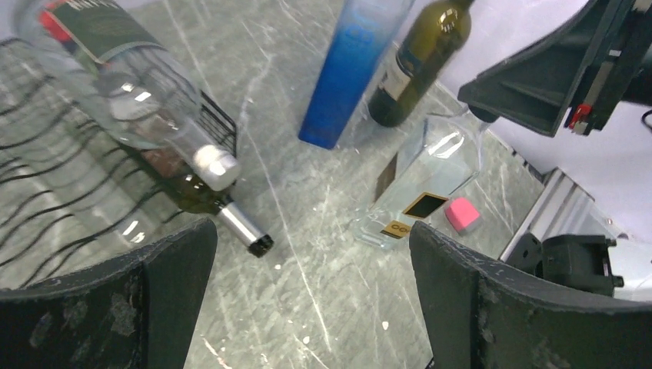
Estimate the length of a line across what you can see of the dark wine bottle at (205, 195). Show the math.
Physical size ~ 21.3 cm
Endpoints: (121, 143), (271, 237)
Size in the image = sqrt((271 - 121)**2 + (237 - 143)**2) = 177 px
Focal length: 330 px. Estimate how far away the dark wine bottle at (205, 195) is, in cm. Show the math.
Distance from the camera = focal length * physical size / size in the image = 330 * 21.3 / 177 = 39.7 cm
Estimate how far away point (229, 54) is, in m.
0.558
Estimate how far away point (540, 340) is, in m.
0.061
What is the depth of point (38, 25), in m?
0.276
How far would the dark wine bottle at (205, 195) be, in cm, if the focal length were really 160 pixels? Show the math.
Distance from the camera = focal length * physical size / size in the image = 160 * 21.3 / 177 = 19.3 cm
